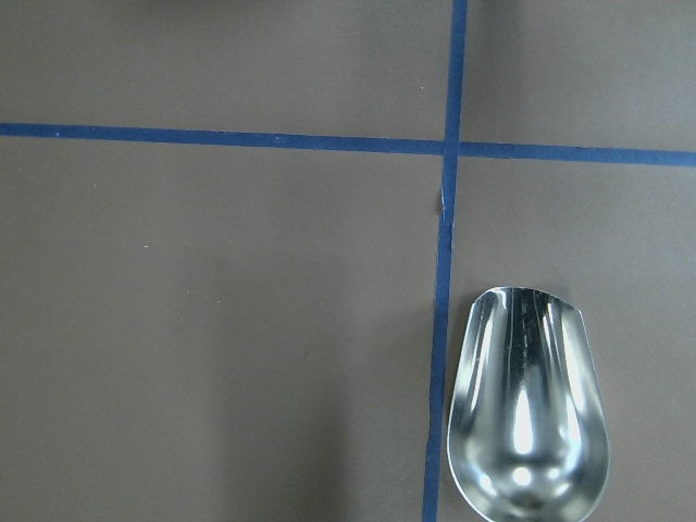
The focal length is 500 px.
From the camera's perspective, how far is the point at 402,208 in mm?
354

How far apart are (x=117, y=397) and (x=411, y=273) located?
23.0cm

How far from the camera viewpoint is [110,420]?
1.195 feet

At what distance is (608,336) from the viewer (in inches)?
13.55

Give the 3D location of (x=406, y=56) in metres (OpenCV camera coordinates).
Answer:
(0.040, -0.144, 0.355)

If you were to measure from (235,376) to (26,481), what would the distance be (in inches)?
6.89

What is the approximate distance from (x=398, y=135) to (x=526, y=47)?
10.8 cm

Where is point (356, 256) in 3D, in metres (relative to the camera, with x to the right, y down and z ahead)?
(0.005, -0.002, 0.355)

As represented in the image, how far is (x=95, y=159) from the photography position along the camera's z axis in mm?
369

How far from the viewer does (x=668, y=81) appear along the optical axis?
344mm

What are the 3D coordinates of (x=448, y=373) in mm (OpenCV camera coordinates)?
(69, 79, 350)

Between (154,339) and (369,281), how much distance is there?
6.32 inches

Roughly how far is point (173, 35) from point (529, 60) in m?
0.255

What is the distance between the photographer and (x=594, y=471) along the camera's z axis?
31.3cm

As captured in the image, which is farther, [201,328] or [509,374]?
[201,328]

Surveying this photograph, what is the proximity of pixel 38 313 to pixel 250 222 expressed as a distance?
17.1 centimetres

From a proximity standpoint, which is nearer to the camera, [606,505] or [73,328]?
[606,505]

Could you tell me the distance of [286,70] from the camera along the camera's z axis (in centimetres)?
36.1

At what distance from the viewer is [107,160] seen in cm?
36.8

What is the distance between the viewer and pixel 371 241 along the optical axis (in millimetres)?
355

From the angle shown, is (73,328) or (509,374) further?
(73,328)
